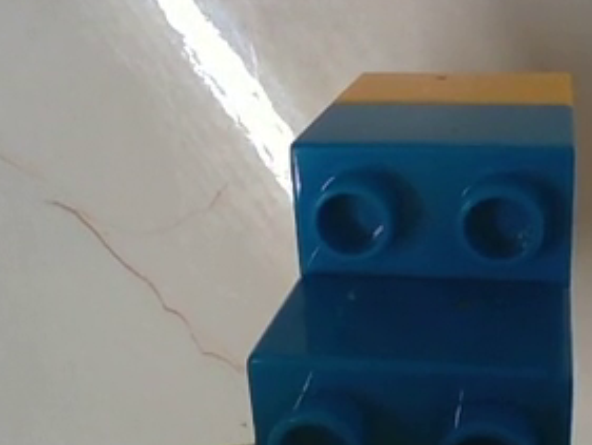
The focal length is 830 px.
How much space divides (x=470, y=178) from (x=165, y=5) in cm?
10.3

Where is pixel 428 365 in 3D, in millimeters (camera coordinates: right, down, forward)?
(13, 14, 80)

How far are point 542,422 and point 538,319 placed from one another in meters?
0.012

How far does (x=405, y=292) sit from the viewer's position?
0.093 m

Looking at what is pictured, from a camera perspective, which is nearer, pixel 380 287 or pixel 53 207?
pixel 380 287

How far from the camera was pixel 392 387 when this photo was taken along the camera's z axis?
0.267 feet

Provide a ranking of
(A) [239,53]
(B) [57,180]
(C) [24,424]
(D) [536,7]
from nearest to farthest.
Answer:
(D) [536,7] → (A) [239,53] → (B) [57,180] → (C) [24,424]

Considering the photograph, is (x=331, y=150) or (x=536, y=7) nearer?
(x=331, y=150)

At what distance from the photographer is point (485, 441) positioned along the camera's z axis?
0.080 meters

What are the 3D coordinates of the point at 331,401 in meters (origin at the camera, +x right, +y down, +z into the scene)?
(0.004, 0.018, 0.082)

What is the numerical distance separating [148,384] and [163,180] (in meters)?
0.055

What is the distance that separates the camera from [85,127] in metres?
0.189

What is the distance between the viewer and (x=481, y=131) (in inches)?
3.63

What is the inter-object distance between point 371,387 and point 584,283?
0.102m

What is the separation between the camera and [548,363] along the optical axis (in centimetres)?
7.8

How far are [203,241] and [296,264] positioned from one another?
2.2cm

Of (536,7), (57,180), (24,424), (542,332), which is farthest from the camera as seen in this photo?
(24,424)

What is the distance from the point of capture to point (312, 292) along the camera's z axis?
0.315 feet

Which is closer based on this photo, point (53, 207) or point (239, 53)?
point (239, 53)

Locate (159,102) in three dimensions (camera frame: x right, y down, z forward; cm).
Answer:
(-2.9, -2.6, 18.2)

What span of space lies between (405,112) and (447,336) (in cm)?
3.1

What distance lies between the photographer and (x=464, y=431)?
0.251 feet

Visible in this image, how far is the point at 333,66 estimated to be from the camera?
0.549 ft
